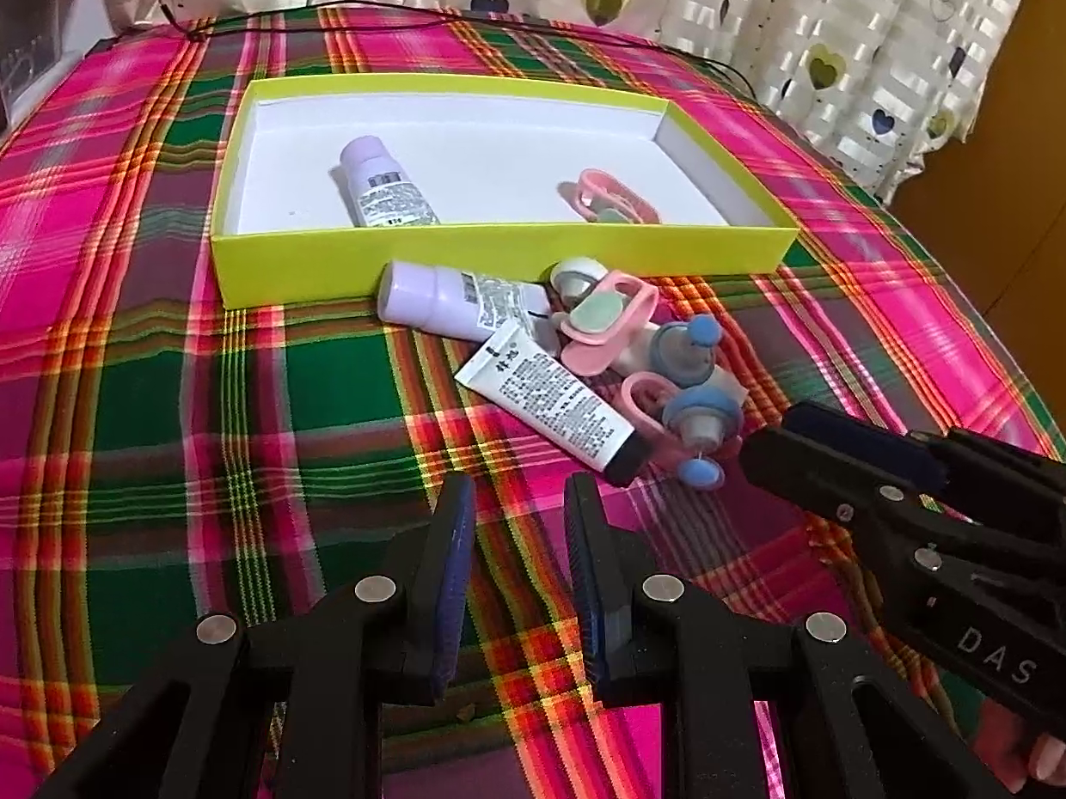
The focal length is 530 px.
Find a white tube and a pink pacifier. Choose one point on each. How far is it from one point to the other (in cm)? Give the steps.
White tube: pixel (554, 405), depth ~ 17.3 cm
Pink pacifier: pixel (610, 198), depth ~ 25.5 cm
Gap in the image plane ~ 9.9 cm
Depth gap = 25.5 - 17.3 = 8.2 cm
Total distance = sqrt(gap in the image plane**2 + depth gap**2) = sqrt(9.9**2 + 8.2**2) = 12.9 cm
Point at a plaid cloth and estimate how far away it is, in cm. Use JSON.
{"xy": [99, 448], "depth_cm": 13.5}
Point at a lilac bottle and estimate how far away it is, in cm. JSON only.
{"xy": [451, 297], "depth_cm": 18.8}
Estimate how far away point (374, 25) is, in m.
0.450
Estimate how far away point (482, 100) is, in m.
0.310
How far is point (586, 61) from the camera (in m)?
0.479
